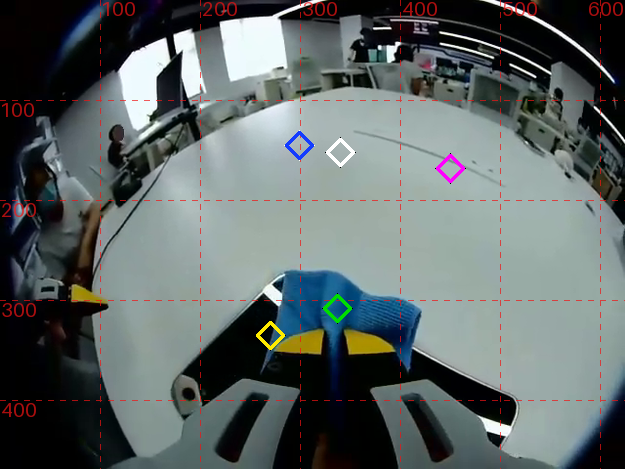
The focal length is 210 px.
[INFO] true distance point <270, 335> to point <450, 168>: 31.5 cm
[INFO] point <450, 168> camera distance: 25.9 cm
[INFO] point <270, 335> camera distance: 12.9 cm
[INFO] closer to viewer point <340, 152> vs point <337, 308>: Point <337, 308>
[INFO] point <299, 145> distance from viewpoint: 34.0 cm
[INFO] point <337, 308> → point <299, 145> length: 31.1 cm
